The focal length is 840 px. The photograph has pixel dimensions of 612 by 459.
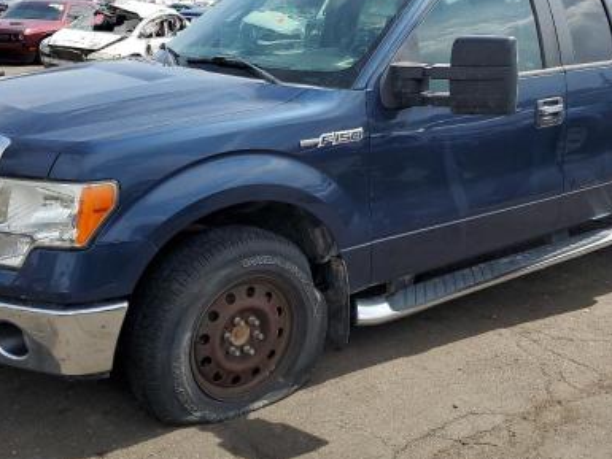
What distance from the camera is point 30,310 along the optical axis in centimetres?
306

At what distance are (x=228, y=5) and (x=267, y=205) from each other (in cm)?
160

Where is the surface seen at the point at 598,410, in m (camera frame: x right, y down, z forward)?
(1.31, 0.81, 3.74)

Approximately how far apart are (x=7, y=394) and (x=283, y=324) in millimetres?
1258

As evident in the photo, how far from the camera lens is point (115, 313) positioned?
3130mm

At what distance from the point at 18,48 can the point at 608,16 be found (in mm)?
16299

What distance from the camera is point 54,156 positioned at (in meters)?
3.04

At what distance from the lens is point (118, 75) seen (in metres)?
3.92

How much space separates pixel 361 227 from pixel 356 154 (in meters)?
0.33

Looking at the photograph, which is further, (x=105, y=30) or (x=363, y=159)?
(x=105, y=30)

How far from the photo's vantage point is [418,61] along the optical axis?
3844 mm

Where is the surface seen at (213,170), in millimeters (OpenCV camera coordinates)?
(-352, -226, 3241)

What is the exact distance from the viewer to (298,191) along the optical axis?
3.45m

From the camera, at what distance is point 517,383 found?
13.1ft

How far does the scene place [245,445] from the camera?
11.1 feet

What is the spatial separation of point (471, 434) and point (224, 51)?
85.5 inches

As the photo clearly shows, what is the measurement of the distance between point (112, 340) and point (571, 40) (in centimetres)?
293

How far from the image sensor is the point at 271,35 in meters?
4.17

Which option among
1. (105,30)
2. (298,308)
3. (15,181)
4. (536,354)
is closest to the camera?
(15,181)

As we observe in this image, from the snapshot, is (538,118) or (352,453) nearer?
(352,453)

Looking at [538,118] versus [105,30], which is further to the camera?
[105,30]

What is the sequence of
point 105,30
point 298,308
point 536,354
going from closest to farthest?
point 298,308, point 536,354, point 105,30

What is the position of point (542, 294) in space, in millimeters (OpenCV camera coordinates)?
(1479, 407, 5193)
